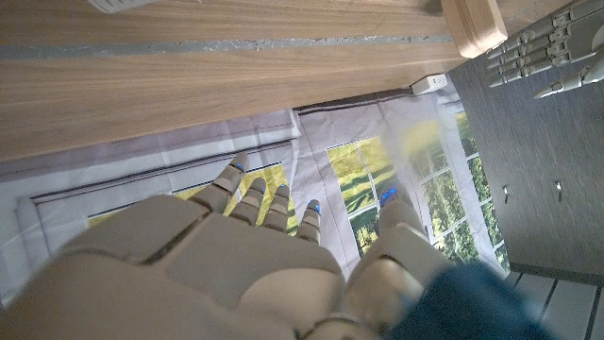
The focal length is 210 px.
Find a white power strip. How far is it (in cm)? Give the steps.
Pixel: (432, 83)
Edges: (412, 90), (445, 78)
Apparent size = sqrt((445 - 412)^2 + (90 - 78)^2) = 35 px
Physical size ≈ 15.0 cm
Depth = focal length * physical size / apparent size = 210 * 15.0 / 35 = 90.0 cm
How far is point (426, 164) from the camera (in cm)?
81.1
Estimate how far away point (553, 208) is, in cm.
160.2
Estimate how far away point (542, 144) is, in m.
1.54
